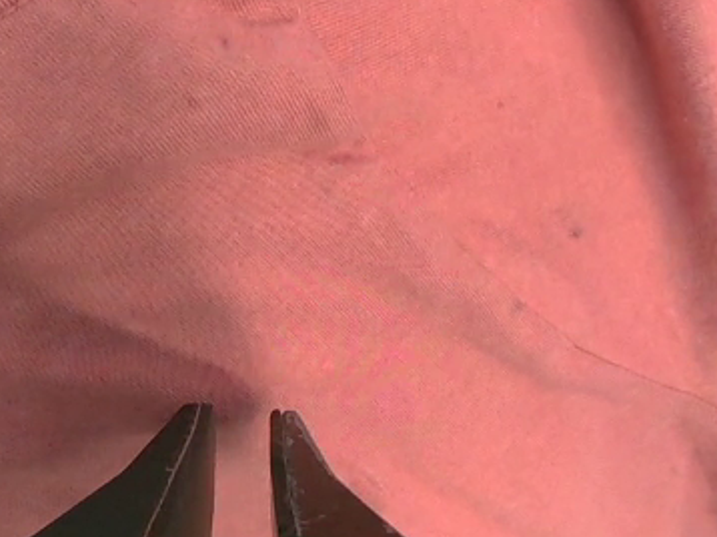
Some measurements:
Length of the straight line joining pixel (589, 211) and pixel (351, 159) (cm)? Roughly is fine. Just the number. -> 7
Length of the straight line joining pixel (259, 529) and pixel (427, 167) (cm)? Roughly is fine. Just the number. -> 9
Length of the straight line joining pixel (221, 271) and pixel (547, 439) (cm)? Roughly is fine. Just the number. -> 11
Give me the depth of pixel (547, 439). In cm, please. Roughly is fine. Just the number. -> 21
